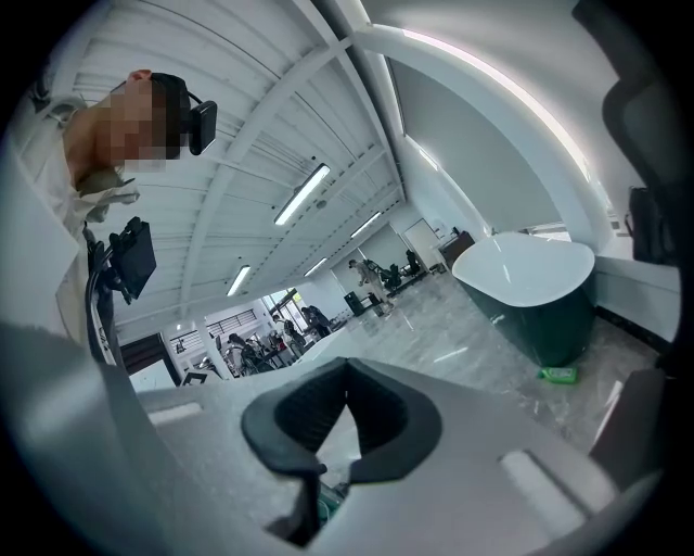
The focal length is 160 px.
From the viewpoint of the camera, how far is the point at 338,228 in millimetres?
4557

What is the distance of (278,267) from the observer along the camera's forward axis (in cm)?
429.2

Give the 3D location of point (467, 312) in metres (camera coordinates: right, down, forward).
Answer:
(1.493, 0.436, 1.747)

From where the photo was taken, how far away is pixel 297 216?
310.7 centimetres

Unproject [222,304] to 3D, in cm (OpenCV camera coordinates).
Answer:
(-332.7, 73.0, 370.0)

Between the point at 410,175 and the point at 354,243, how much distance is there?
250.3 cm

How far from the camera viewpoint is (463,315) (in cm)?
175.6

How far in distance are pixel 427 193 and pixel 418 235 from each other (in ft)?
6.783

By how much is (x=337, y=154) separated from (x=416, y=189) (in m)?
2.093

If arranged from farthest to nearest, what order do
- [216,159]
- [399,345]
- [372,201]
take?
1. [372,201]
2. [399,345]
3. [216,159]

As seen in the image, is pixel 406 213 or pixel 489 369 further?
pixel 406 213

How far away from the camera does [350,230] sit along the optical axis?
180.40 inches

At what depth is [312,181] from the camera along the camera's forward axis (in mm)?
2027

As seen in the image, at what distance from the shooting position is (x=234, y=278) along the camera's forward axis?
313.6cm

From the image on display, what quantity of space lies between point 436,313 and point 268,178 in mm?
3014

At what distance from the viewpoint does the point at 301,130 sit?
1526 millimetres

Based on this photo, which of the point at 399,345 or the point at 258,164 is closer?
the point at 258,164

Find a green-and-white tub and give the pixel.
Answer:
[532, 290]
